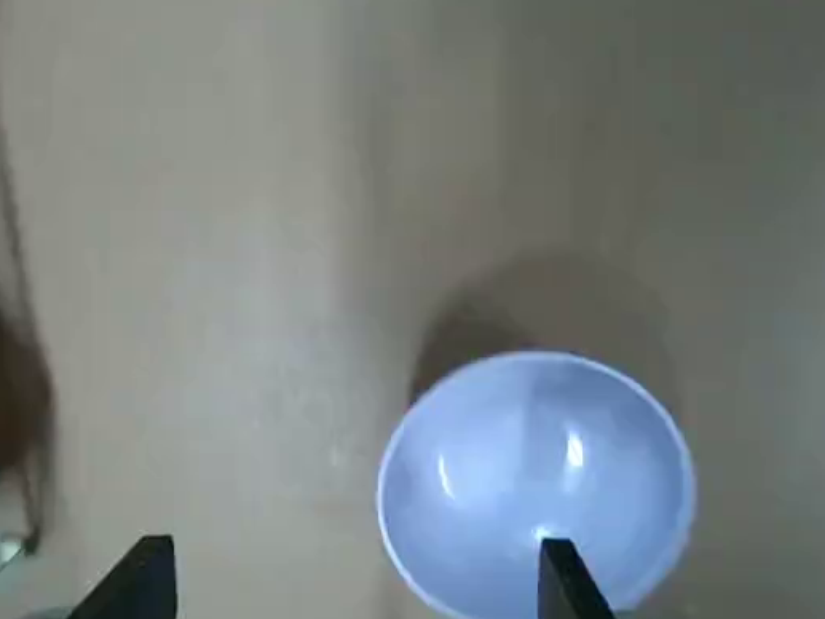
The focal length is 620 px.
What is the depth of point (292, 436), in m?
0.32
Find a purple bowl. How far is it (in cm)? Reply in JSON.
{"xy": [535, 490], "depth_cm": 30.0}
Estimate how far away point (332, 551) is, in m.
0.33
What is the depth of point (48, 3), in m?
0.27
